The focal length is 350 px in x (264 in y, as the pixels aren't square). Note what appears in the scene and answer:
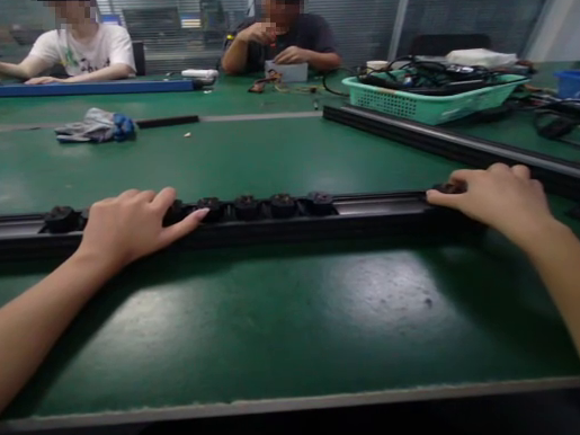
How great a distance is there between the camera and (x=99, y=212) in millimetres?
347

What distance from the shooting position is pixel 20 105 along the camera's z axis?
1133mm

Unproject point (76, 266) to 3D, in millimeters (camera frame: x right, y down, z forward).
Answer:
(-197, 59, 315)

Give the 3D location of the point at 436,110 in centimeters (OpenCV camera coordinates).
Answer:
(32.5, -31.9, 78.9)

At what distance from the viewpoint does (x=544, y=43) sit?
2.695m

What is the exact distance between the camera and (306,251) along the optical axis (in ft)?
1.344

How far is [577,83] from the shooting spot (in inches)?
39.13

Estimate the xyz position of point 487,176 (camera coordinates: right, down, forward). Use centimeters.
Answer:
(20.0, -5.7, 37.8)

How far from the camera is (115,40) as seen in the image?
143.2cm

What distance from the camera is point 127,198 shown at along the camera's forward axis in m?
0.359

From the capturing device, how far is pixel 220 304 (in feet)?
1.168

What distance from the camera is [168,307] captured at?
34.4cm

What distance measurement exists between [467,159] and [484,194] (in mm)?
323
